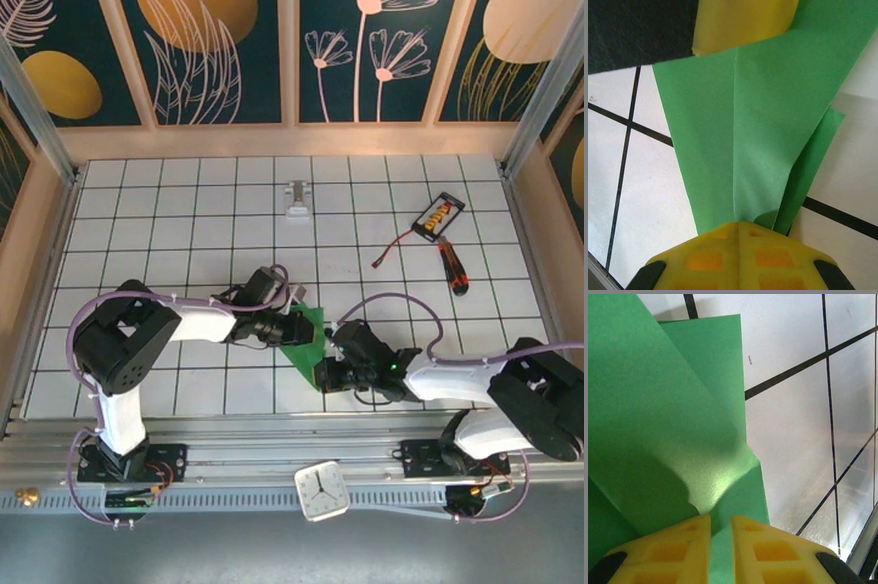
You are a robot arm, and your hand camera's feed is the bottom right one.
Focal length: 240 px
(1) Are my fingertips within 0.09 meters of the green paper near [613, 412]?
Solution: Yes
